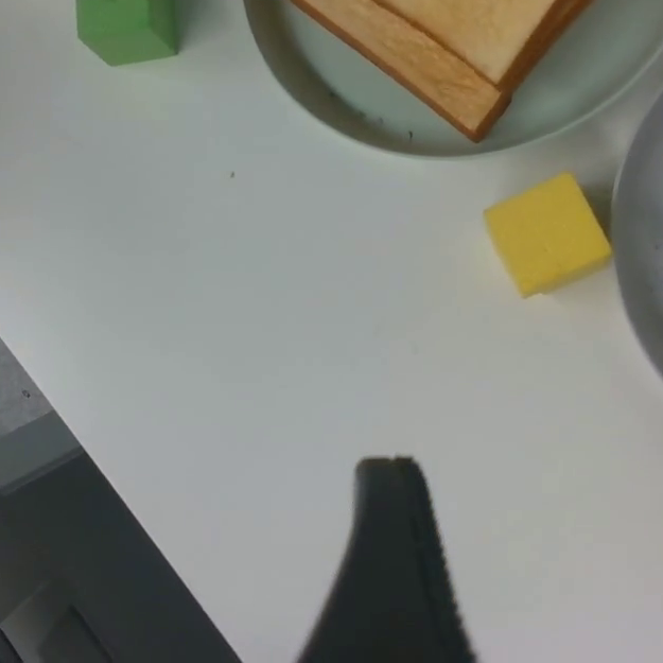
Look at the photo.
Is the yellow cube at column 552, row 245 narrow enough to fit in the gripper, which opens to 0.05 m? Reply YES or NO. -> YES
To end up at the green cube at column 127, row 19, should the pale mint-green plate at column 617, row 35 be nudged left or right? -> left
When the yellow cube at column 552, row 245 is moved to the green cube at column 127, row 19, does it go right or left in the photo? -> left
